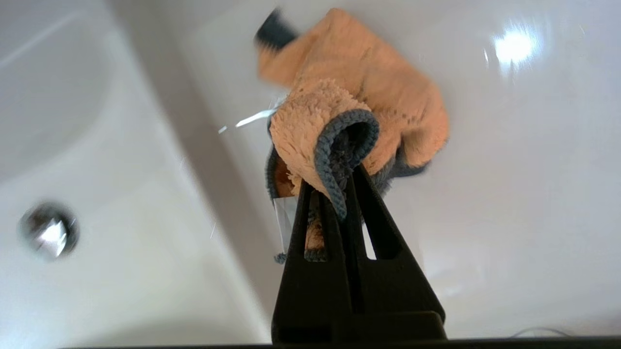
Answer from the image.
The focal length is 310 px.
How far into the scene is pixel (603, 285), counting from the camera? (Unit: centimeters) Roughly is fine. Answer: about 22 cm
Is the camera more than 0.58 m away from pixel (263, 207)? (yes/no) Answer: no
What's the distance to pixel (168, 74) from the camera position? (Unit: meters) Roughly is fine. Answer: about 0.24 m
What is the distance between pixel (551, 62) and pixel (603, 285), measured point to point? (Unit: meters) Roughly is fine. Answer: about 0.17 m
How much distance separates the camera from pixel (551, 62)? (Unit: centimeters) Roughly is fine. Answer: about 20 cm
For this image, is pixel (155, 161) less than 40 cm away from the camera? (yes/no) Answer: yes
